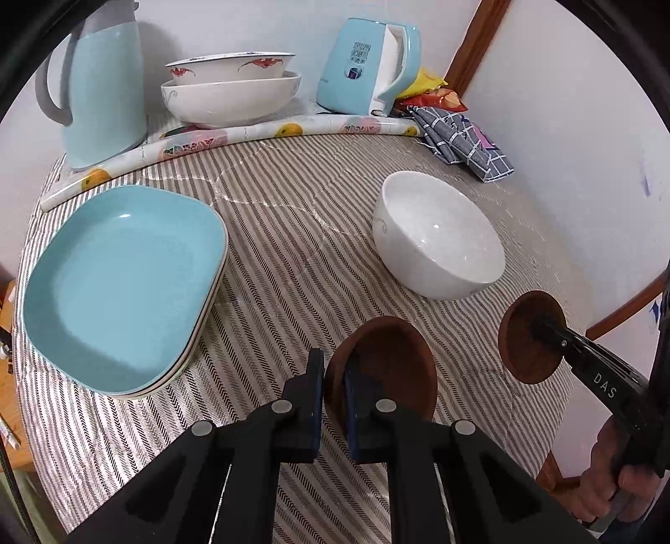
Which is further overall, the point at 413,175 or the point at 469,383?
the point at 413,175

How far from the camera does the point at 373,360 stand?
0.412 ft

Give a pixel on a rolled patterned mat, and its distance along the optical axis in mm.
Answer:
(235,134), 246 mm

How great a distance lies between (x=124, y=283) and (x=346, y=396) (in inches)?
6.59

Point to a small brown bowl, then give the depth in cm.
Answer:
(390, 368), 12.6 cm

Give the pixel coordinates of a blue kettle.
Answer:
(369, 63)

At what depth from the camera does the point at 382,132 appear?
0.36 meters

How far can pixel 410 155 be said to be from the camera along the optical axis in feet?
1.20

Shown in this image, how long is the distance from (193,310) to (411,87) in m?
0.59

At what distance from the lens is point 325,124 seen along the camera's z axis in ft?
0.99

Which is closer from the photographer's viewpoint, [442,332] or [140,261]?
[140,261]

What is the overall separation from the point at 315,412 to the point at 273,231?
0.17 metres

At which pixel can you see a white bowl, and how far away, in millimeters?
[440, 239], 227 millimeters

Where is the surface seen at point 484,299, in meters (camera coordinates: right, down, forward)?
(0.162, 0.009, 0.237)

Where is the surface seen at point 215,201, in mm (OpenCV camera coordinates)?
(-105, -81, 208)

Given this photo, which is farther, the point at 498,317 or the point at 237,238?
the point at 498,317

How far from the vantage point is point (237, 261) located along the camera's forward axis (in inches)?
7.31

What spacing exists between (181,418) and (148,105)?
45.5 cm

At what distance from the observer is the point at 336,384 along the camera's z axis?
9.9cm

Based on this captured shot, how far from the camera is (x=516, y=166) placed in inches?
21.16

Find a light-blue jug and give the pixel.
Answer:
(101, 88)

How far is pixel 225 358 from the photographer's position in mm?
148
